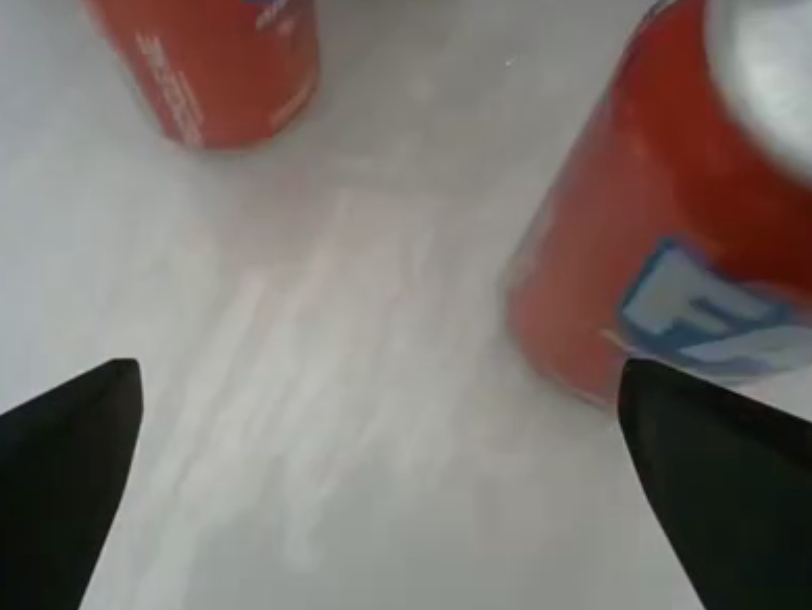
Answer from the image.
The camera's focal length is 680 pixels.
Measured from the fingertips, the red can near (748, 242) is 2.3 inches away.
